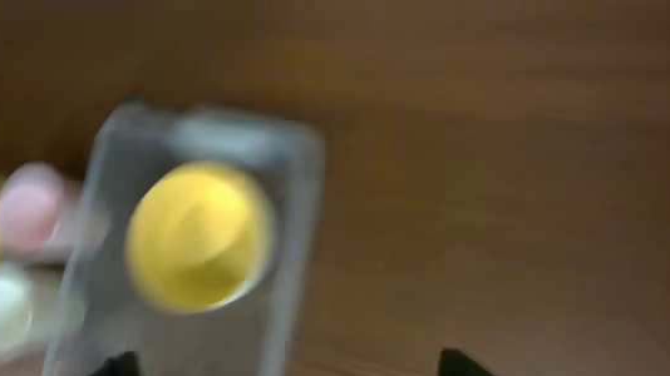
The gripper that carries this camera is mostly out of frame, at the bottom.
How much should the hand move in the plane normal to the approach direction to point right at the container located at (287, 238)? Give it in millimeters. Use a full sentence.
In the gripper's frame, pointing the fingers straight at the container located at (287, 238) calls for a shift of 5 mm to the right and 105 mm down.
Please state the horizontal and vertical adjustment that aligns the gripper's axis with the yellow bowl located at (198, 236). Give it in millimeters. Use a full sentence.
The alignment correction needed for the yellow bowl located at (198, 236) in the tool frame is 81 mm to the left and 102 mm down.
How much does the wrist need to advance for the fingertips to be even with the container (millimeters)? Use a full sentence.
Along the tool axis, the container sits beyond the tool tip by 281 mm.
